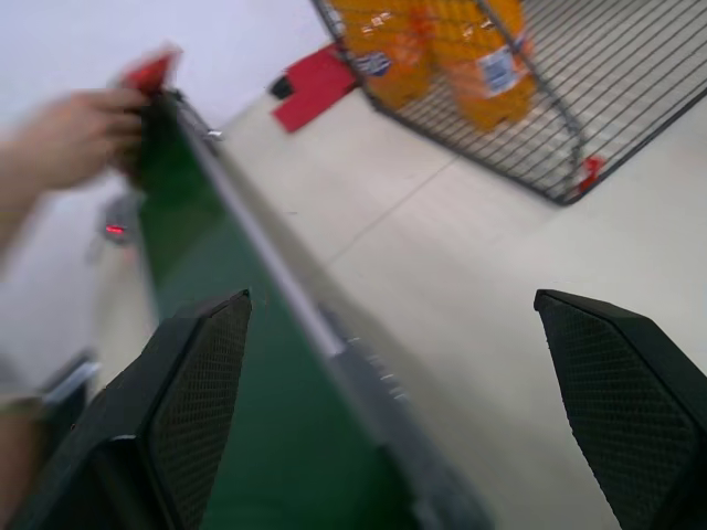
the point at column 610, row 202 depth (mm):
259
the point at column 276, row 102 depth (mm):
581
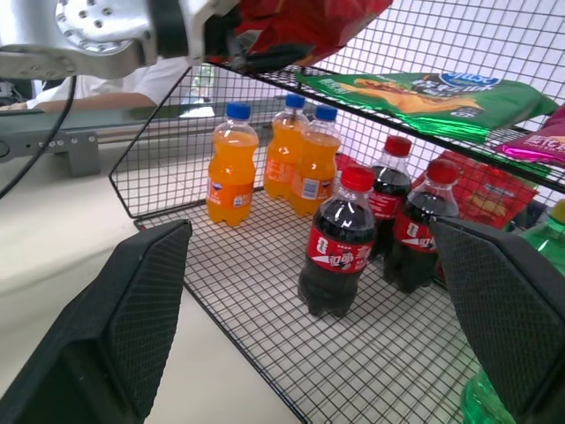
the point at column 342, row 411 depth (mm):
281
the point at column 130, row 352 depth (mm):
63
